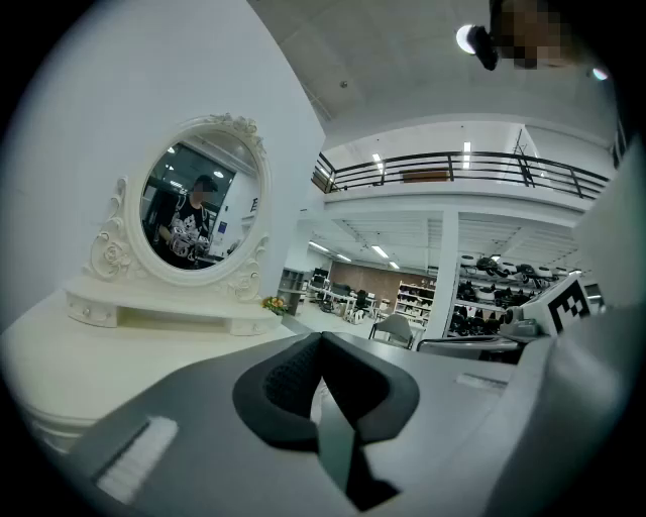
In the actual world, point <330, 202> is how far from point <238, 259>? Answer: 2879 mm
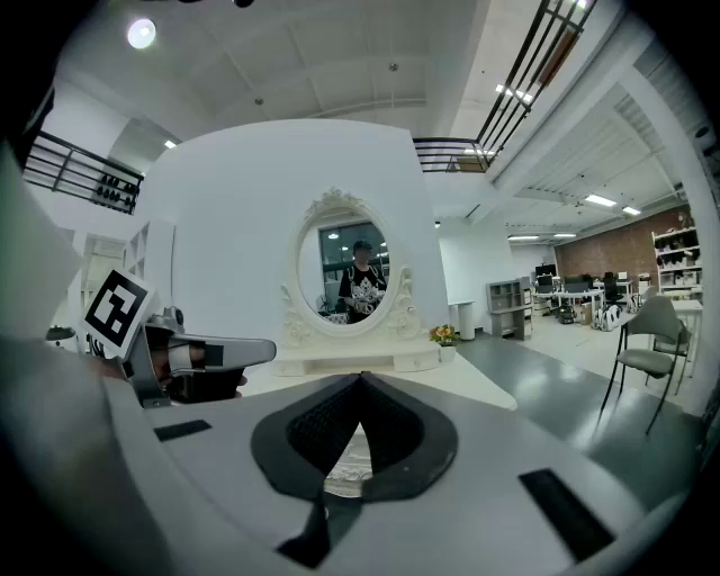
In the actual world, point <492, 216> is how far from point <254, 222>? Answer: 4445 mm
